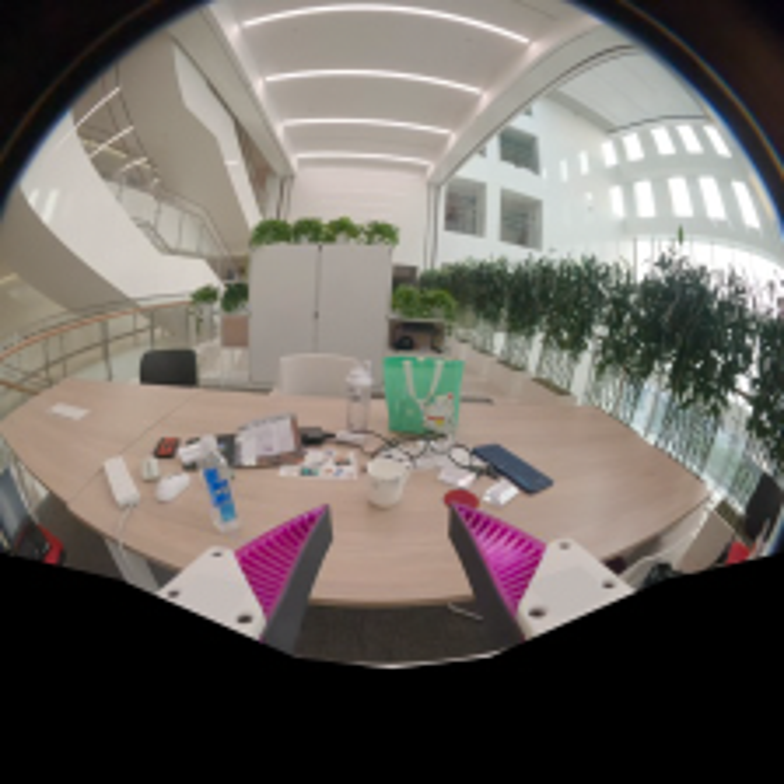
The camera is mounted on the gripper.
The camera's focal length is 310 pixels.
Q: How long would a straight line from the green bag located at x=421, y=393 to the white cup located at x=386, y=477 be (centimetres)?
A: 43.0 centimetres
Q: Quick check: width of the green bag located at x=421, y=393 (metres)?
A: 0.249 metres
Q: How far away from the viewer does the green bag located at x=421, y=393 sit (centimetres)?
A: 101.7 centimetres
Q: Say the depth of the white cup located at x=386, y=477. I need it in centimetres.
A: 64.0 centimetres
